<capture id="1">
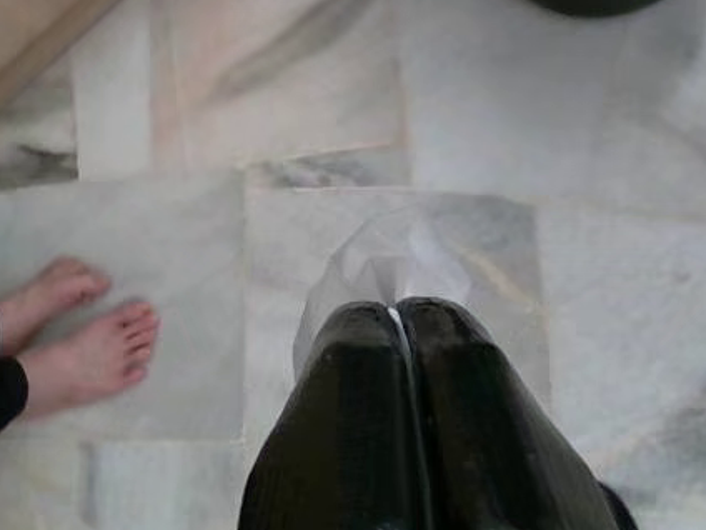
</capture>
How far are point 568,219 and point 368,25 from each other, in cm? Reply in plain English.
They're about 33.1 cm apart.
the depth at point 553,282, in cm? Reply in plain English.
68.7 cm from the camera.
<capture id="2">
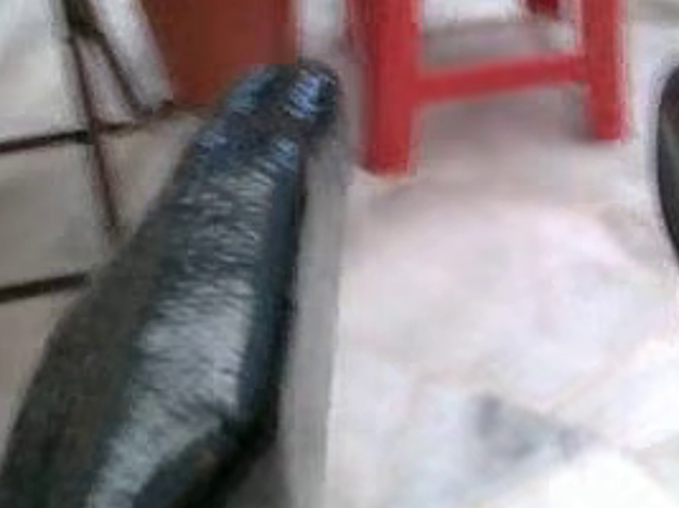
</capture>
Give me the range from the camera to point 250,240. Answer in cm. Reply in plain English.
6.4 cm, roughly.
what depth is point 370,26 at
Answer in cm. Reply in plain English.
Roughly 111.2 cm from the viewpoint.
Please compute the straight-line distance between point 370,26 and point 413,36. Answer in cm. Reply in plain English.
Best guess: 5.0 cm.
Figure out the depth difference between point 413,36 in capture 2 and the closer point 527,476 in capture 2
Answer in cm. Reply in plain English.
I'd say 16.4 cm.
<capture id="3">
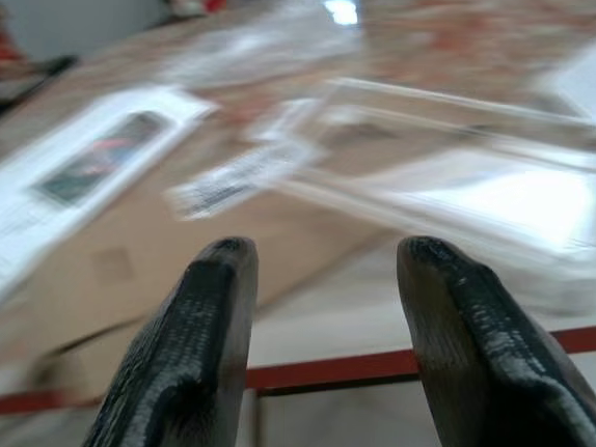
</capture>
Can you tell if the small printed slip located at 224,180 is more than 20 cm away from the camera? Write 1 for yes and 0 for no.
1
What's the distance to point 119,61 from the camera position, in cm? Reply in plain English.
About 74.6 cm from the camera.
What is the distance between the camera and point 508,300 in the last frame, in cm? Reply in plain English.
Roughly 6.8 cm.
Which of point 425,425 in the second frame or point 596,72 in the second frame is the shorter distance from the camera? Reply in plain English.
Looks like point 425,425 in the second frame.
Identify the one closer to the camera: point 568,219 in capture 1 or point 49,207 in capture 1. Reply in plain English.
Pretty sure it's point 568,219 in capture 1.
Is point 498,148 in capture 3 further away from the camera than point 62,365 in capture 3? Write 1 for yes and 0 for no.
1
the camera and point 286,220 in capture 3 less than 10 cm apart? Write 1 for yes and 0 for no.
0
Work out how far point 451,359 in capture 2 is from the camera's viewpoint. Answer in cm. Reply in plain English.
Approximately 103.0 cm.
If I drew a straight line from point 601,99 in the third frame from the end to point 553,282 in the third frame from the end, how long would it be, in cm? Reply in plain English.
It's about 20.4 cm.
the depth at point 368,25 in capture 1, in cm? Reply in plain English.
Roughly 81.2 cm from the viewpoint.
